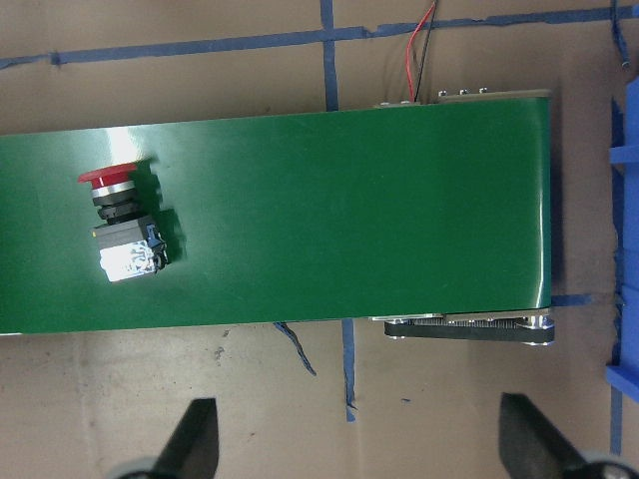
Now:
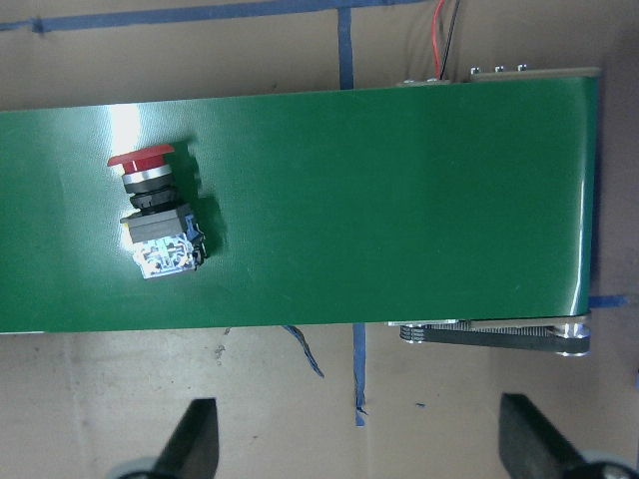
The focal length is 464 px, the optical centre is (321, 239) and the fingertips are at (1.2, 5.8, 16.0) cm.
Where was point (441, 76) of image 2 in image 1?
[415, 98]
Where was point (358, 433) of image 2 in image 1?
[350, 429]
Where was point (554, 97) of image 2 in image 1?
[512, 115]
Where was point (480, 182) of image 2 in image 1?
[448, 189]
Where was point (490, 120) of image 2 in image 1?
[456, 136]
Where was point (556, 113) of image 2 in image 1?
[514, 129]
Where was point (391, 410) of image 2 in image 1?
[380, 406]
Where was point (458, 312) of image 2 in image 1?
[435, 307]
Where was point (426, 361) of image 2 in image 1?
[411, 358]
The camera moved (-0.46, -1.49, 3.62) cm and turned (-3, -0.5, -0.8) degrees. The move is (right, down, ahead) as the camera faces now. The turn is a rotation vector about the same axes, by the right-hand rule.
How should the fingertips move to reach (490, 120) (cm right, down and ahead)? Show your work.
Match in image 1: (456, 136)
Lens distortion: small
Corrected for the turn = (456, 136) rotated by (3, 0.5, 0.8) degrees = (464, 112)
Disparity in x = 464 − 490 = -26 px
Pixels from centre = 464 − 321 = 143 px
Depth = (focal length × move right − pixels from centre × move ahead) / disparity = (464 × (-0.46) − 143 × 3.62) / (-26) = (-213.44 − 517.66) / (-26) = -731.1 / (-26) = 28.1 cm
Right of the camera = (x − centre x) × depth / focal length = (490 − 321) × 28.1 / 464 = 10.2 cm
Down from the camera = (y − centre y) × depth / focal length = (120 − 239) × 28.1 / 464 = -7.2 cm
From the fingertips = (right, down, depth) − fingertips = (10.2, -7.2, 28.1) − (1.2, 5.8, 16.0) = (9.0, -13.0, 12.1) cm
Would closing now pinch that exact spot? no
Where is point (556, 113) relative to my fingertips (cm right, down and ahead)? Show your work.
Match in image 1: (514, 129)
Lens distortion: small
Corrected for the turn = (514, 129) rotated by (3, 0.5, 0.8) degrees = (523, 105)
Disparity in x = 523 − 556 = -33 px
Pixels from centre = 523 − 321 = 202 px
Depth = (focal length × move right − pixels from centre × move ahead) / disparity = (464 × (-0.46) − 202 × 3.62) / (-33) = (-213.44 − 731.24) / (-33) = -944.68 / (-33) = 28.6 cm
Right of the camera = (x − centre x) × depth / focal length = (556 − 321) × 28.6 / 464 = 14.5 cm
Down from the camera = (y − centre y) × depth / focal length = (113 − 239) × 28.6 / 464 = -7.8 cm
From the fingertips = (right, down, depth) − fingertips = (14.5, -7.8, 28.6) − (1.2, 5.8, 16.0) = (13.3, -13.6, 12.6) cm
Would closing now pinch that exact spot? no
